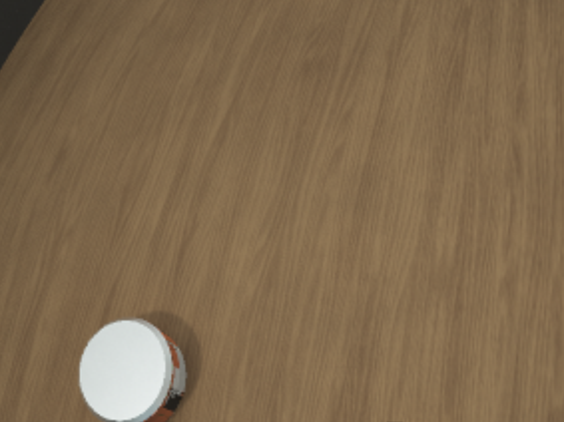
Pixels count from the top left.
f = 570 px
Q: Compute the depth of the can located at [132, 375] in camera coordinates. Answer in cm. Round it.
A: About 41 cm
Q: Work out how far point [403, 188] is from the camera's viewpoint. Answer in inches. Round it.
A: About 19 in
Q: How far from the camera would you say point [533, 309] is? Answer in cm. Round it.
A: About 40 cm
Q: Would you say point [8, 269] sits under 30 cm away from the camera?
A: Nope
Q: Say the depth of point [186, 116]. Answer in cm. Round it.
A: About 57 cm
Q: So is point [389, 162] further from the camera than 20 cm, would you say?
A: Yep
